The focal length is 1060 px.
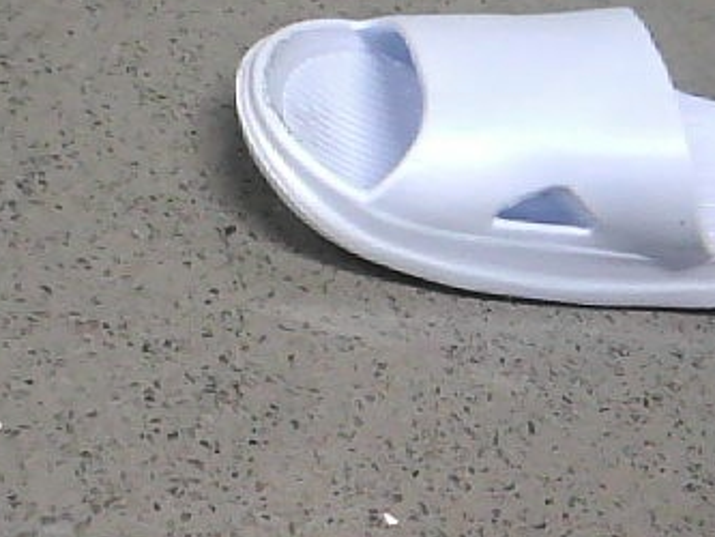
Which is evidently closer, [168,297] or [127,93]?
[168,297]

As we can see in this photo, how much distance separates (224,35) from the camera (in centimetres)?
35.6

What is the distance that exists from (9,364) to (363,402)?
3.48 inches

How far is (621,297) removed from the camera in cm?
32.5

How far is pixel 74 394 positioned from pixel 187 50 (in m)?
0.14

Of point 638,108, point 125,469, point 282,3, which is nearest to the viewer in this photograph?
point 125,469

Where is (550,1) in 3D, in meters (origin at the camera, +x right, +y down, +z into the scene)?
(0.080, -0.110, 0.443)

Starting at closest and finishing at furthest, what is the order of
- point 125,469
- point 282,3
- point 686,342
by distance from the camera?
point 125,469, point 686,342, point 282,3

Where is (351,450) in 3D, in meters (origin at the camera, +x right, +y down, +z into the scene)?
(-0.002, 0.046, 0.266)

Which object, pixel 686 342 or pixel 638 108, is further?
pixel 686 342

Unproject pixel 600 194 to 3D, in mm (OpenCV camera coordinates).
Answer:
(68, -21, 296)

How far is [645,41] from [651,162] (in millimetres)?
50

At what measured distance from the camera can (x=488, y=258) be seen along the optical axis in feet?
0.99

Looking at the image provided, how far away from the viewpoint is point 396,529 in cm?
25.5

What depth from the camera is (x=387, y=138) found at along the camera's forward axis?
0.31 metres

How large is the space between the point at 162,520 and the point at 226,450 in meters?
0.03

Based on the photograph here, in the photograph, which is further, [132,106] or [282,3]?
[282,3]

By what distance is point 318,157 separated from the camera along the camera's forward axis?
286 millimetres

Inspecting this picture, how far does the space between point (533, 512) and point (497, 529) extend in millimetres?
13

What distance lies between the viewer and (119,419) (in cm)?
24.9

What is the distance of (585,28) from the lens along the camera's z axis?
33.2 centimetres

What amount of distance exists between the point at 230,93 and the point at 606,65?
0.380ft

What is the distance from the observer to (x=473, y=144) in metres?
0.29
